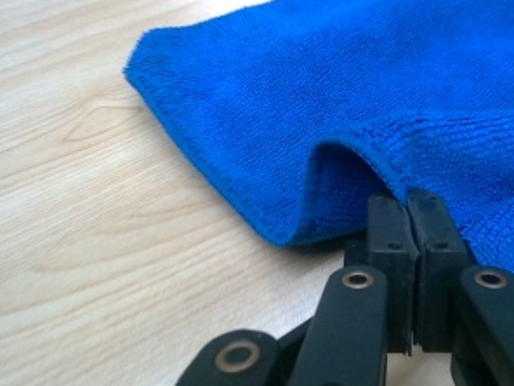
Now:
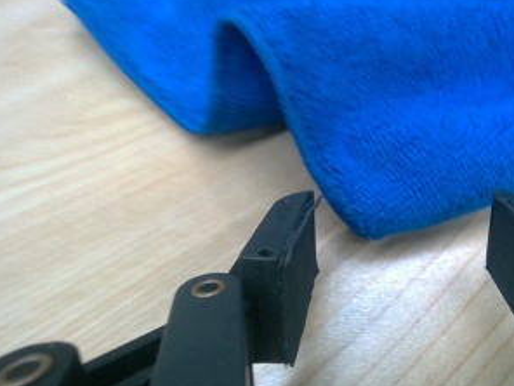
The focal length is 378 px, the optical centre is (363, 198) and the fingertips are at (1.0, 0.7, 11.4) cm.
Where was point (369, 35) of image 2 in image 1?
[468, 155]
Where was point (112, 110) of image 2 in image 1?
[175, 203]
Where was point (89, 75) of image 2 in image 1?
[151, 159]
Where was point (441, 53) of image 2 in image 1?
out of view
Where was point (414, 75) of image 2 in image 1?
[495, 185]
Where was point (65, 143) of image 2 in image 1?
[126, 242]
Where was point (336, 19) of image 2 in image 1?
[441, 137]
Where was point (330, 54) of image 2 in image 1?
[426, 168]
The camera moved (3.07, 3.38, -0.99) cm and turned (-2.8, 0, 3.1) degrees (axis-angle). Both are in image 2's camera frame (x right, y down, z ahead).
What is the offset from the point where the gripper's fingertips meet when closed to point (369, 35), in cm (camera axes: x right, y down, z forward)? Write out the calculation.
Match in image 1: (468, 155)
Lens distortion: small
With the camera's turn undone = (468, 155) rotated by (2.8, 0, -3.1) degrees = (466, 131)
Shift in x = 466 - 369 = 97 px
Pixels from centre = 466 - 363 = 103 px
Depth = (focal length * move right - pixels from centre * move ahead) / shift = (378 * 3.07 - 103 * (-0.99)) / 97 = (1160.46 - (-101.97)) / 97 = 1262.43 / 97 = 13.0 cm
Right of the camera = (x - centre x) * depth / focal length = (369 - 363) * 13.0 / 378 = 0.2 cm
Down from the camera = (y - centre y) * depth / focal length = (35 - 198) * 13.0 / 378 = -5.6 cm
Offset = (right, down, depth) - fingertips = (0.2, -5.6, 13.0) - (1.0, 0.7, 11.4) = (-0.8, -6.3, 1.6) cm
Is that point where the fingertips would close? no
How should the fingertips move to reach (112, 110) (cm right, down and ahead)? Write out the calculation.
Match in image 1: (175, 203)
Lens distortion: small
With the camera's turn undone = (175, 203) rotated by (2.8, 0, -3.1) degrees = (175, 195)
Shift in y = 195 - 110 = 85 px
Pixels from centre = 195 - 198 = -3 px
Depth = (focal length * move down - pixels from centre * move ahead) / shift = (378 * 3.38 - (-3) * (-0.99)) / 85 = (1277.64 - 2.97) / 85 = 1274.67 / 85 = 15.0 cm
Right of the camera: about -10.1 cm
Down from the camera: about -3.5 cm
Offset = (right, down, depth) - fingertips = (-10.1, -3.5, 15.0) - (1.0, 0.7, 11.4) = (-11.1, -4.2, 3.6) cm
Is that point where the fingertips would close? no
